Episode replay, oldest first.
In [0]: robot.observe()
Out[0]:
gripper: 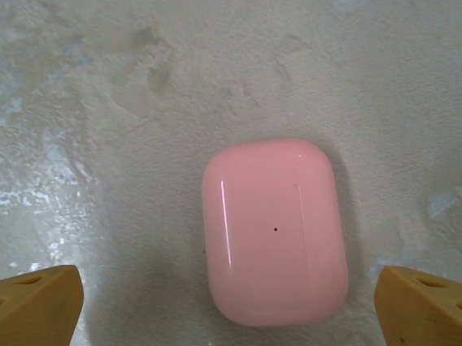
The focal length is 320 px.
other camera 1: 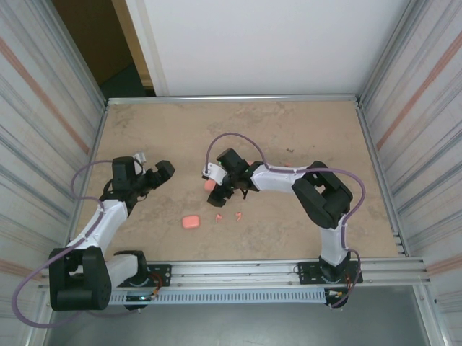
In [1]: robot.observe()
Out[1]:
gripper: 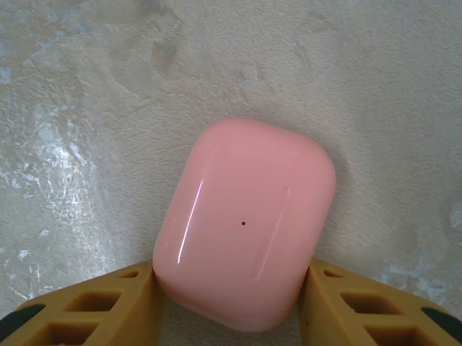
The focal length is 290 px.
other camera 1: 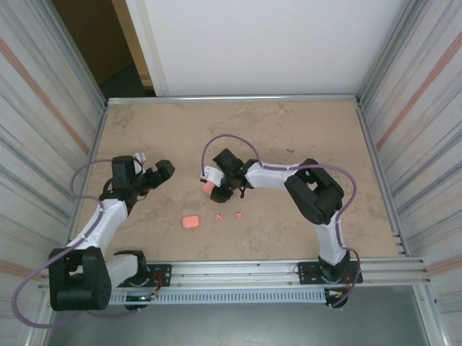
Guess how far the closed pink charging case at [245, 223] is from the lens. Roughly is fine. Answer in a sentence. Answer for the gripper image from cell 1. I'd say 0.08 m.
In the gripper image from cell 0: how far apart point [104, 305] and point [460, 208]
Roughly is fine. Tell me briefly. About 0.14 m.
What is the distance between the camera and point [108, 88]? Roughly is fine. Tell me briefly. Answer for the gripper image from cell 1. Depth: 0.10 m.
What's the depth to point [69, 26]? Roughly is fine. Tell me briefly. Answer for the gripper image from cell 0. Maybe 0.13 m.
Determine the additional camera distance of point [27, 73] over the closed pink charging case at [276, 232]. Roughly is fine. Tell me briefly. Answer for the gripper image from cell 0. Close to 0.03 m.
